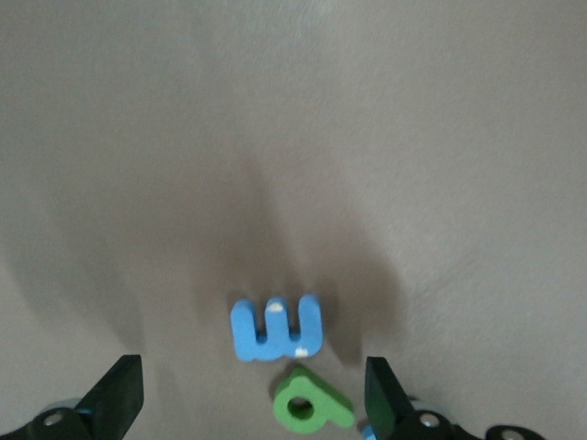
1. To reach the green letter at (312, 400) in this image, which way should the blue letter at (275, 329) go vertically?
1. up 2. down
2. down
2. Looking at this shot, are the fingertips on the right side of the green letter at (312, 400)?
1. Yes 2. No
2. No
